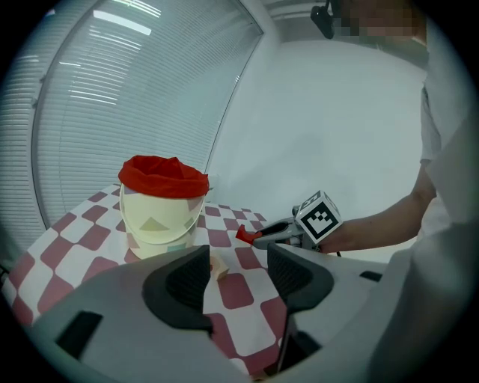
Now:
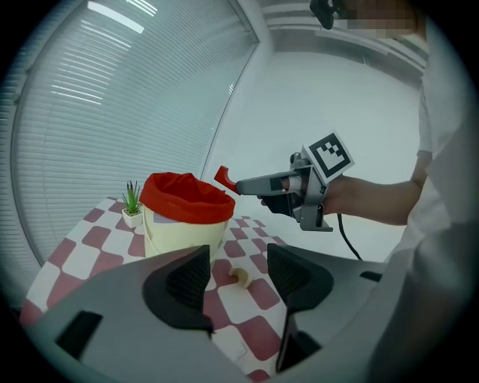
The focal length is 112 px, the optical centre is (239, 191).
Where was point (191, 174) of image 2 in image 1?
[176, 158]
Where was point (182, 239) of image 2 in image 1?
[143, 210]
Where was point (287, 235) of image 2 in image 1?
hidden
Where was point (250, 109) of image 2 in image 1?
[257, 100]
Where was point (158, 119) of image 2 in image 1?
[161, 113]
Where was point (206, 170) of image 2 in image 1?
[211, 161]
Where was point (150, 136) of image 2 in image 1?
[154, 129]
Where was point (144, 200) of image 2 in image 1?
[120, 176]
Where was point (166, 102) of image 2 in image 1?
[168, 96]
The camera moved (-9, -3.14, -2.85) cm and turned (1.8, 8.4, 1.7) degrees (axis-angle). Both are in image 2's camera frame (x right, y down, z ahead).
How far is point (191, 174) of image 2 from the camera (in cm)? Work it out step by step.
In image 1: (176, 158)
Lens distortion: too large to triangulate
Depth ≈ 29.1 cm
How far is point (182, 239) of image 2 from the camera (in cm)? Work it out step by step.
In image 1: (143, 210)
Lens distortion: too large to triangulate
Depth ≈ 15.3 cm
